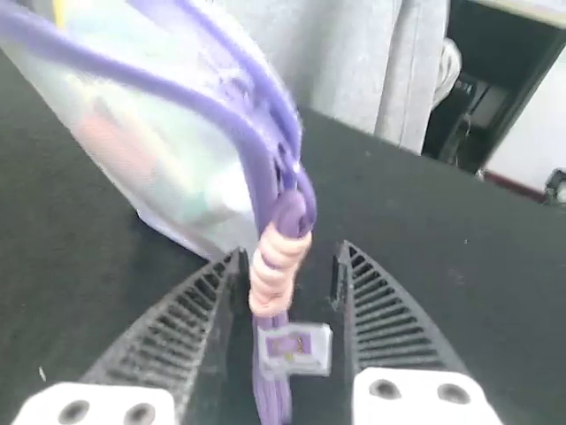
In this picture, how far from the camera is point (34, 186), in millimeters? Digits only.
322

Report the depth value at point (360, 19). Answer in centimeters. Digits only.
54.7

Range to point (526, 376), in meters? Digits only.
0.262

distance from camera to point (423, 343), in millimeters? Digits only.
93

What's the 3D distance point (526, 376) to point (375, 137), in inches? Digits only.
11.2

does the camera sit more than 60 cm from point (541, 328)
no

